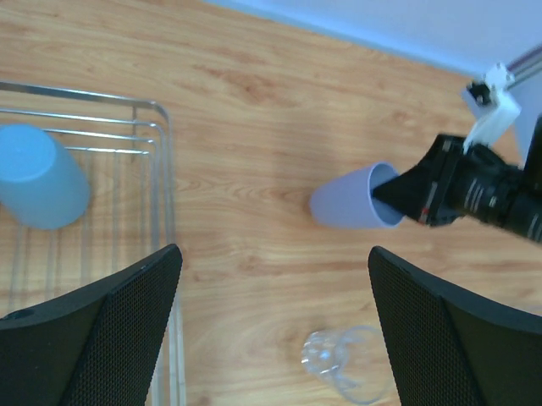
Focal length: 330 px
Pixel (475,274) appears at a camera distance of 610 mm.
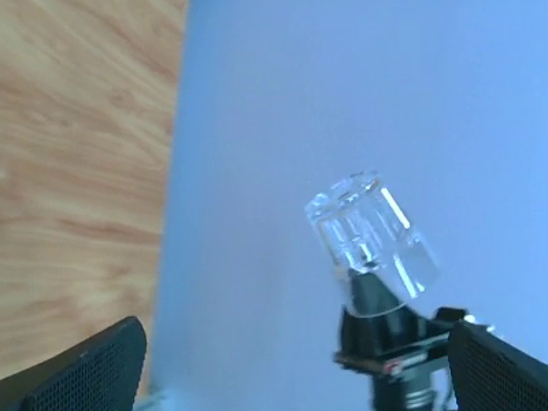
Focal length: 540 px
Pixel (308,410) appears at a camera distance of 825 mm.
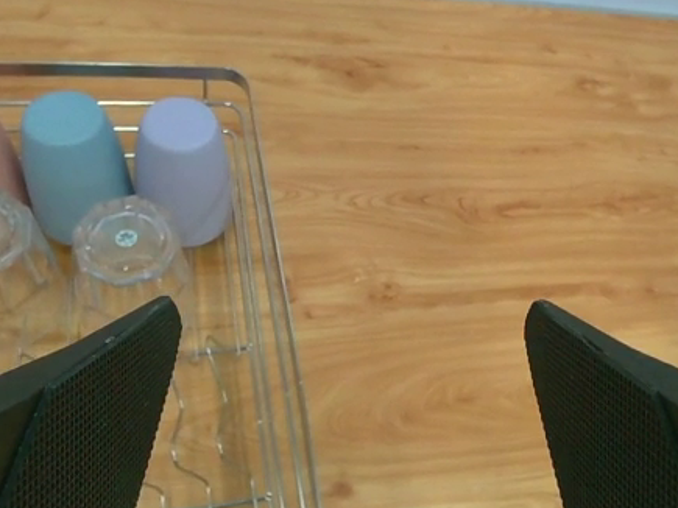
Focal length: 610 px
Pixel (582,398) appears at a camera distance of 111 mm.
